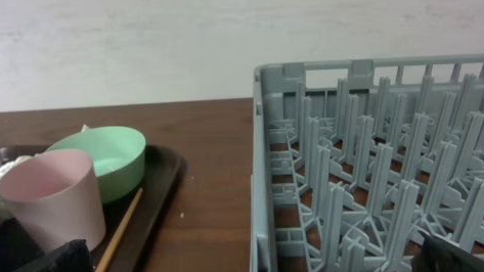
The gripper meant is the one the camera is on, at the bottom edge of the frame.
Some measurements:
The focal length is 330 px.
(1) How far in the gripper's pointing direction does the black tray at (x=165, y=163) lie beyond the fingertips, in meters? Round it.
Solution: 0.31 meters
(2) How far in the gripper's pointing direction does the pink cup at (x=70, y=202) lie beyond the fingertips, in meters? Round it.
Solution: 0.15 meters
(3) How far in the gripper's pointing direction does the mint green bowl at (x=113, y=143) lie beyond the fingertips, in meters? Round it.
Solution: 0.32 meters
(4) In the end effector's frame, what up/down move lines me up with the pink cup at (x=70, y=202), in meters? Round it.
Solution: down 0.08 meters
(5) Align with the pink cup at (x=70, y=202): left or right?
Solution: left
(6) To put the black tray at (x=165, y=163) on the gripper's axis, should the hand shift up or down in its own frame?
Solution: down
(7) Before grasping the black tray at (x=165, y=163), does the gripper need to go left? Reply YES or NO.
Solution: YES
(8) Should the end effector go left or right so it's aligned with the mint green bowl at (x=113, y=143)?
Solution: left
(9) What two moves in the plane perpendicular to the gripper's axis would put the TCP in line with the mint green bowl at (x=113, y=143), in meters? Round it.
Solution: left 0.18 meters and down 0.11 meters
